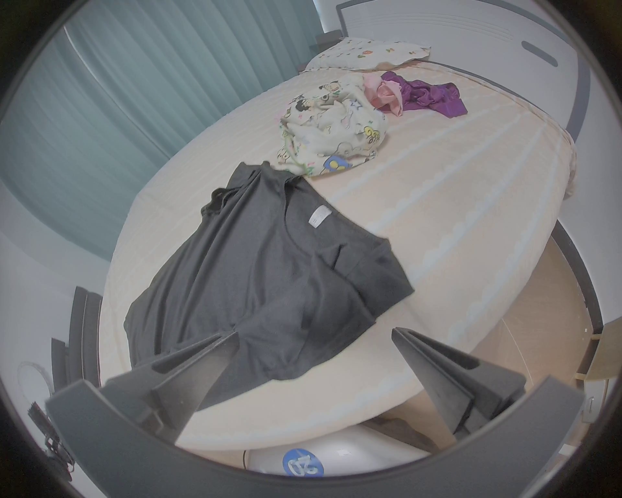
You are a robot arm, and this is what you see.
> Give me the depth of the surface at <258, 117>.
Maybe 0.556 m.
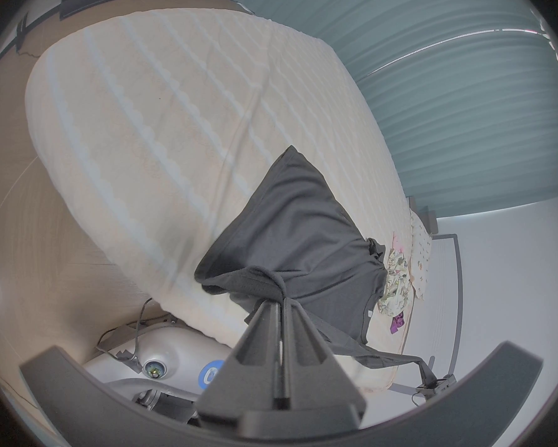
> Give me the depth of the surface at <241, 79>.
Maybe 0.247 m.
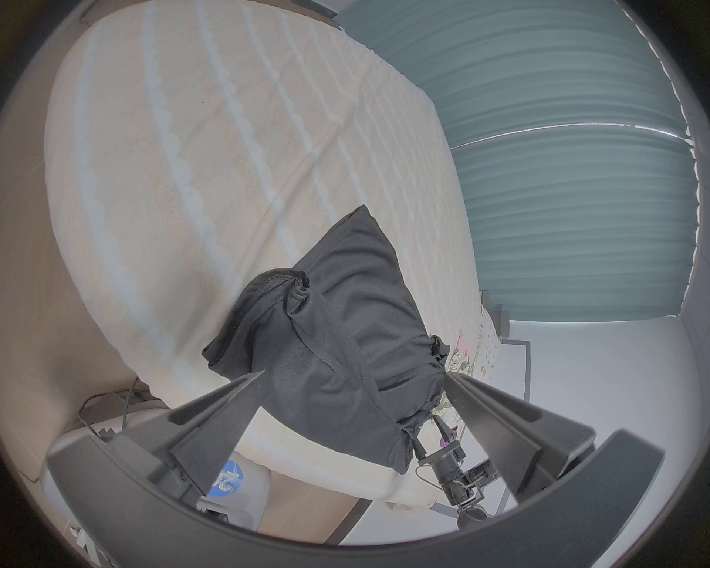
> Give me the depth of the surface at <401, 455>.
Maybe 0.344 m.
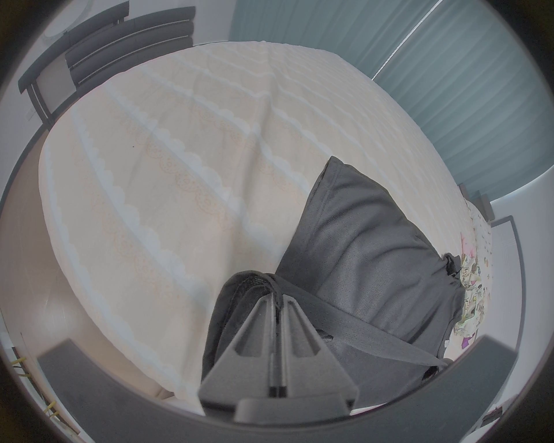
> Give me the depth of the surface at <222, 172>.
Maybe 0.137 m.
